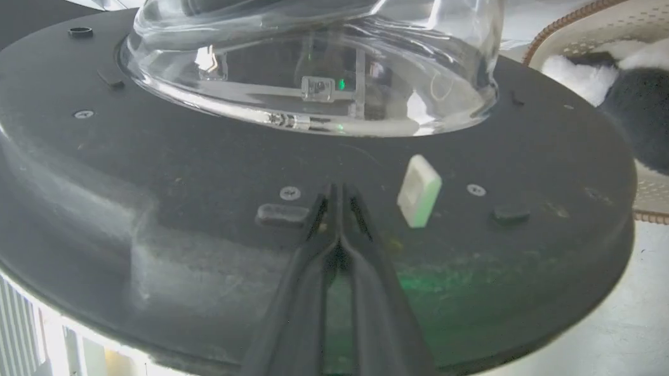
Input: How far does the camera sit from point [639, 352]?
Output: From the viewpoint of this photo, point [639, 352] is 0.446 meters away.
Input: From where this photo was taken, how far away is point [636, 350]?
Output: In this image, the depth of point [636, 350] is roughly 0.450 meters.
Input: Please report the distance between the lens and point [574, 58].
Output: The estimated depth of point [574, 58] from the camera is 0.382 meters.
